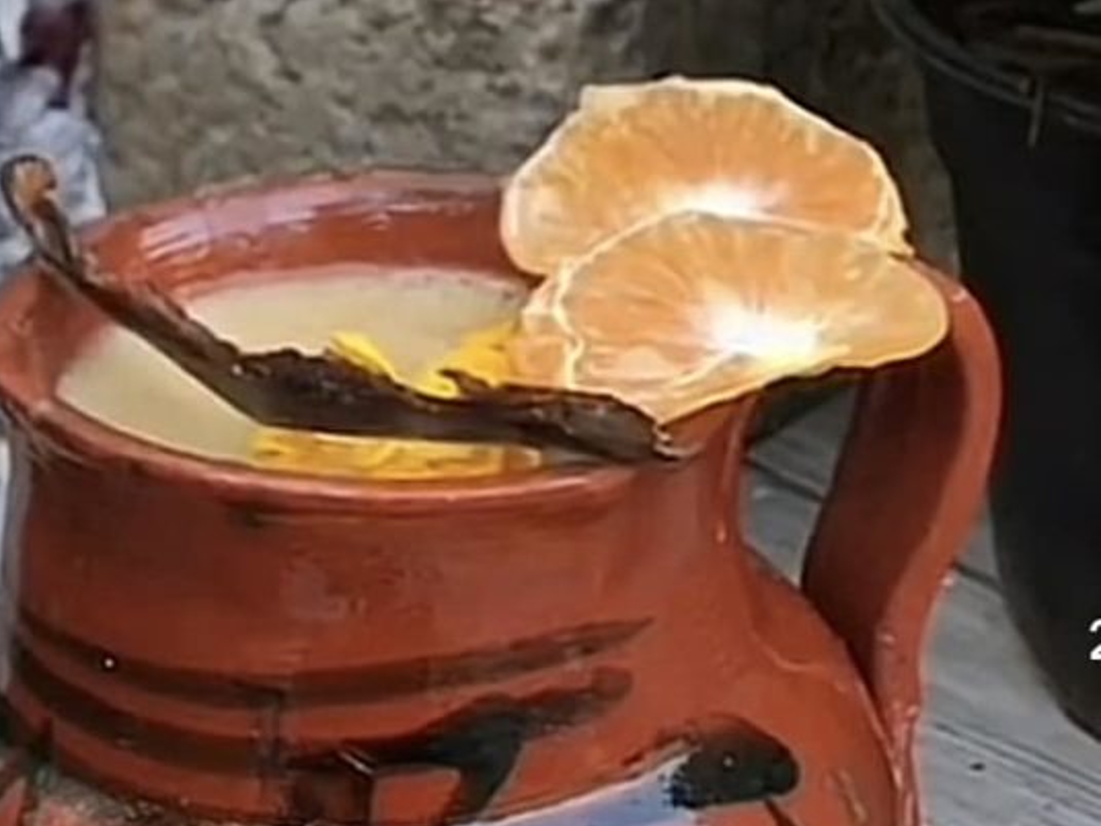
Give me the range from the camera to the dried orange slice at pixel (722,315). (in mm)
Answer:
Around 604mm
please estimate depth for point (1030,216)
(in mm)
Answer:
Around 748mm
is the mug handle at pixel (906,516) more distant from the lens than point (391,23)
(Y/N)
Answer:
N
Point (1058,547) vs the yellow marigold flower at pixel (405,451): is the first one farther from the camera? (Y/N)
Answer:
Y
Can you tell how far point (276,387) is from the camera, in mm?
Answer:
Around 587mm
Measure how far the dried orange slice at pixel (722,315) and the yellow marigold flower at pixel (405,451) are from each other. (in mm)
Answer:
Around 36mm
